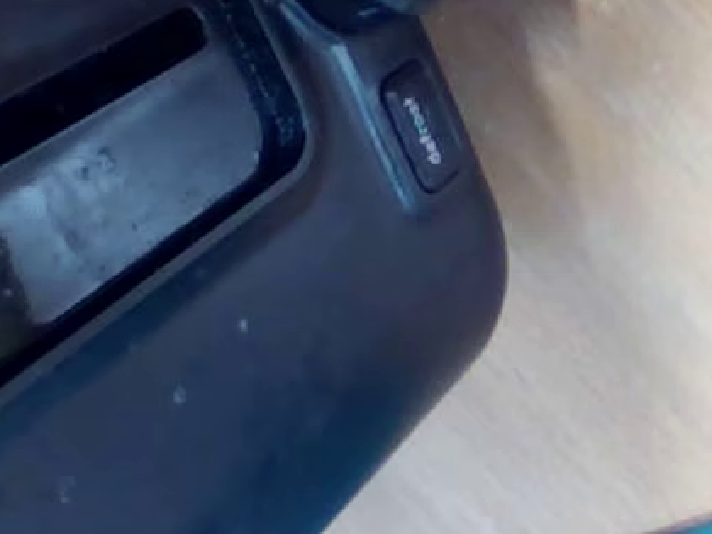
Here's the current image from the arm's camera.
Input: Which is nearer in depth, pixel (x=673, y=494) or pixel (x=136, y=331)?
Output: Closer: pixel (x=136, y=331)
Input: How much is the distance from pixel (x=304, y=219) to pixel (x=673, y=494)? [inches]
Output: Around 6.8 inches.
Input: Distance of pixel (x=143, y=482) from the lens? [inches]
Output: It's 9.4 inches away.
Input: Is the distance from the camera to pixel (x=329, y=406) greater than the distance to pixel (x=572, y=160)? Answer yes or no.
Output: No
